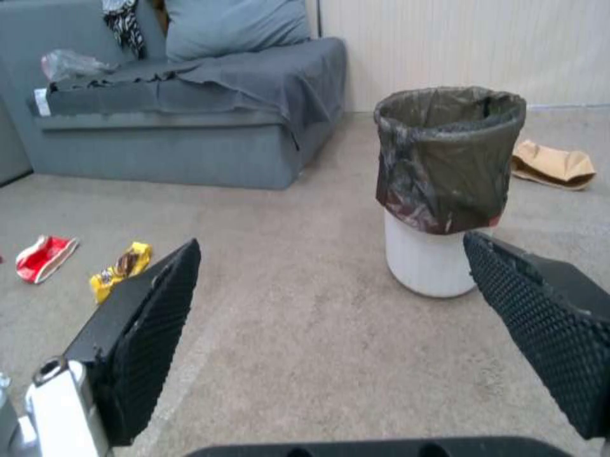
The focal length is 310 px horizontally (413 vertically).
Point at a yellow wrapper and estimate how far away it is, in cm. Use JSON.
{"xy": [134, 261], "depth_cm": 74.8}
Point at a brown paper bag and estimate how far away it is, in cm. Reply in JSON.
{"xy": [541, 164], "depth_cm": 86.8}
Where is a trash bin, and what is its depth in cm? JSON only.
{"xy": [448, 138], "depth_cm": 42.0}
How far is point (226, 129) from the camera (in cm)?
101.3
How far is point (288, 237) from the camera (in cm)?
78.7
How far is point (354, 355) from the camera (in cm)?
48.5
